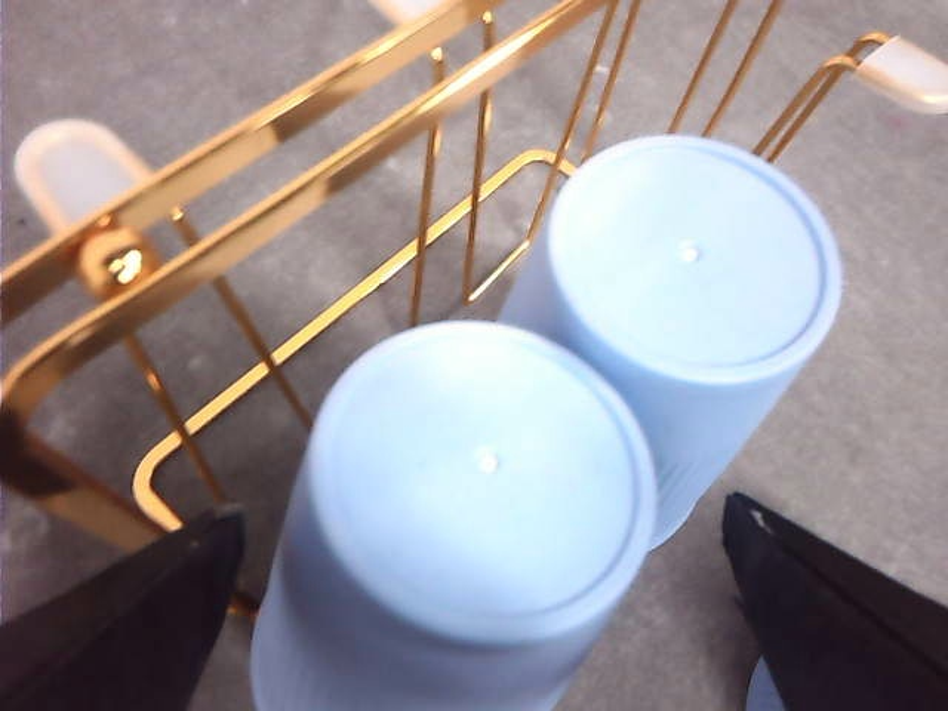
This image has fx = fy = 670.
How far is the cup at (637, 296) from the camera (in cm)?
12.8
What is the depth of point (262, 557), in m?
0.235
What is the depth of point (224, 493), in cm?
24.2
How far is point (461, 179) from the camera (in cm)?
31.7
